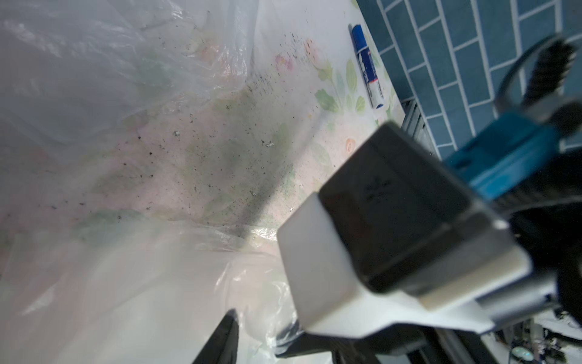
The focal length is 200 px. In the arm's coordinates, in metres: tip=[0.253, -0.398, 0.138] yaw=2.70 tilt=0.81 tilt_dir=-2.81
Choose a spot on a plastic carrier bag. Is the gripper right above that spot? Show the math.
Plastic carrier bag: pixel (95, 59)
Spot straight below the gripper: (206, 260)
Gap right in the image ~ -0.081 m
Gap up in the image ~ 0.146 m
Image right, in the arm's axes = (cos(yaw), sin(yaw)) = (cos(2.70), sin(2.70)) = (-0.904, 0.427)
Image up, in the arm's axes = (-sin(yaw), cos(yaw)) = (-0.427, -0.904)
Move = gap right * image right + gap up * image up = -0.081 * (-0.904, 0.427) + 0.146 * (-0.427, -0.904) = (0.011, -0.167) m
New position = tip + move = (0.253, -0.398) + (0.011, -0.167) = (0.264, -0.565) m
Length of the move = sqrt(0.011**2 + (-0.167)**2) = 0.167 m
Lined up (within 0.02 m)? 0.167 >= 0.02, so no
